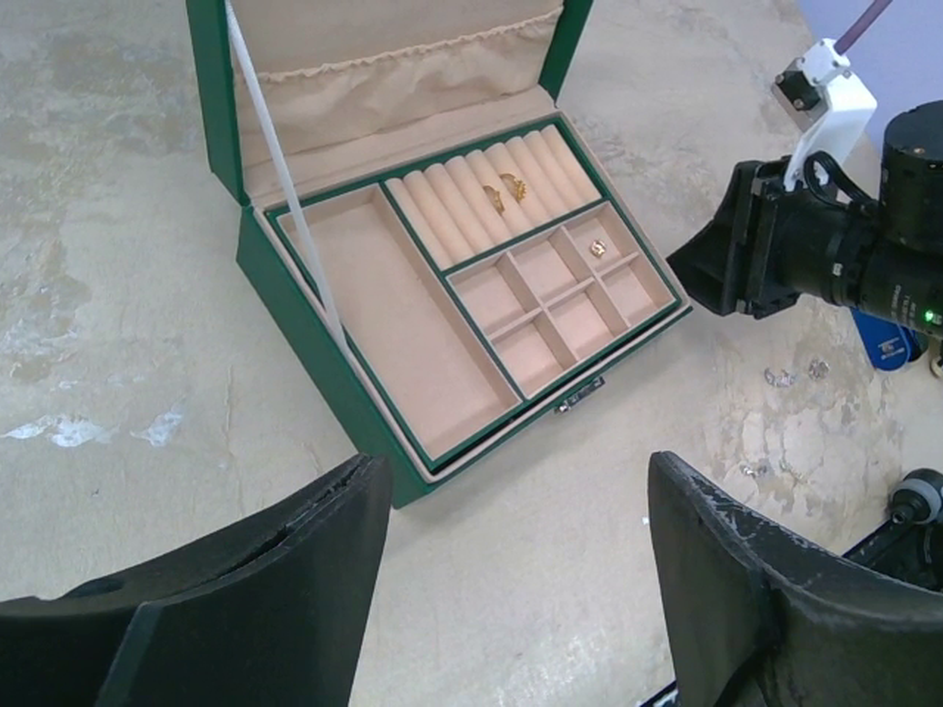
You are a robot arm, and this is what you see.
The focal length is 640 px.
From the wrist camera view, is the box lid on the gripper's left side? (yes/no) -> Yes
What is the forward (approach-axis) distance from the jaw tips to the box lid? -> 11.8 inches
